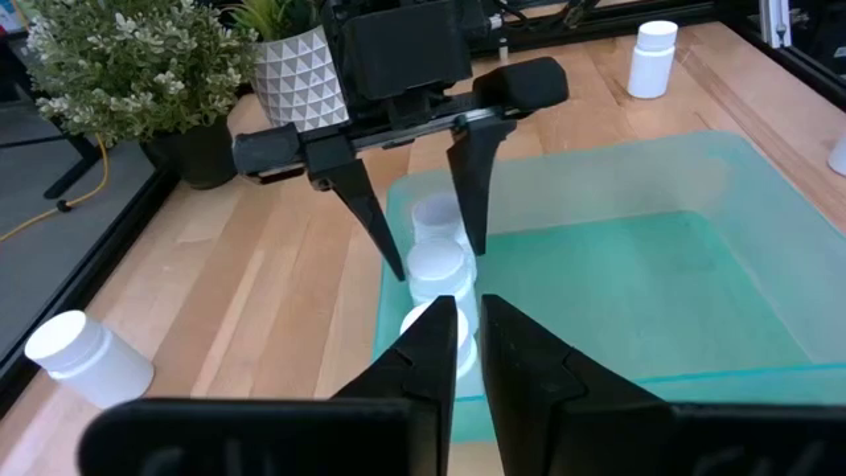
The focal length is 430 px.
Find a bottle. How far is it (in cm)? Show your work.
Pixel: (653, 52)
Edge pixels: (632, 56), (672, 63)
Size in pixels = √((672 − 632)² + (63 − 56)²) = 41 px
Physical size ≈ 4.2 cm
Distance from the camera = focal length × physical size / size in pixels = 430 × 4.2 / 41 = 44.0 cm
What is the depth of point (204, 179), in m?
0.490
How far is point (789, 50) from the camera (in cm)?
51.1
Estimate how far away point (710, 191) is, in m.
0.328
